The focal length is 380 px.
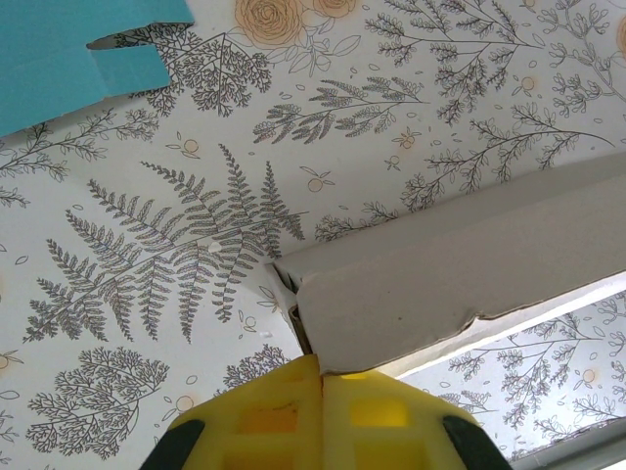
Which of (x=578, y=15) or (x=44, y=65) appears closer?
(x=44, y=65)

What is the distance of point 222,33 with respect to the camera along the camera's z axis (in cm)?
21.6

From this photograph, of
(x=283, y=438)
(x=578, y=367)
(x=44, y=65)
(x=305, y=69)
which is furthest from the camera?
(x=578, y=367)

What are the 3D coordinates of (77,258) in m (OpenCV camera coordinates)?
(-0.128, 0.013, 0.203)

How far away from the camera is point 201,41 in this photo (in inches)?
8.43

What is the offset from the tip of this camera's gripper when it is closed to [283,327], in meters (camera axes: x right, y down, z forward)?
(-0.021, 0.019, 0.128)

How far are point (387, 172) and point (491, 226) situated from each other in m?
0.125

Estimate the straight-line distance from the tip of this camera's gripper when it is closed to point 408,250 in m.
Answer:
0.042

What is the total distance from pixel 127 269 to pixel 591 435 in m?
0.319

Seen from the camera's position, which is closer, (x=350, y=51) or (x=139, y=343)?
(x=139, y=343)

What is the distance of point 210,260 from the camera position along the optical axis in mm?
215

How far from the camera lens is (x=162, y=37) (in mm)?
210

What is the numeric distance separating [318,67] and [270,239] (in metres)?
0.106

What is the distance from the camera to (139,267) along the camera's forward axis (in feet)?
0.683

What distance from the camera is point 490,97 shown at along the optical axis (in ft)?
0.807

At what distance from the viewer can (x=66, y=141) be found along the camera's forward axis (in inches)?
7.94

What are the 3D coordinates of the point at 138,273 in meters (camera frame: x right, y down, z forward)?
(-0.098, 0.021, 0.208)

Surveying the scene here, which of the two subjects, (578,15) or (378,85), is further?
(578,15)

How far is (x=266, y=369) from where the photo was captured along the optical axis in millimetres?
220

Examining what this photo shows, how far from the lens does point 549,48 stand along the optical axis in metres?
0.254

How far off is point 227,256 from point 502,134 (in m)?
0.191

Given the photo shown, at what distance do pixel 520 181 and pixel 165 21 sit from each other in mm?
220

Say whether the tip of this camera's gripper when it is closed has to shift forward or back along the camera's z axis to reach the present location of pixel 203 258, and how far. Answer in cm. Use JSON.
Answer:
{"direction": "forward", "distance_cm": 12.0}

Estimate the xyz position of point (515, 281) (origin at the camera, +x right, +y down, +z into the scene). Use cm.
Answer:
(5.0, 1.2, 9.6)

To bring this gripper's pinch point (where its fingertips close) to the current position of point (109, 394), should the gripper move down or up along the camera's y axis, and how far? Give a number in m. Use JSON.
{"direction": "down", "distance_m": 0.052}

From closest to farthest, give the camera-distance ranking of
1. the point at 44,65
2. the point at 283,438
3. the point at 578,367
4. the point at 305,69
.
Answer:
1. the point at 283,438
2. the point at 44,65
3. the point at 305,69
4. the point at 578,367

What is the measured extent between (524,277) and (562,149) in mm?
207
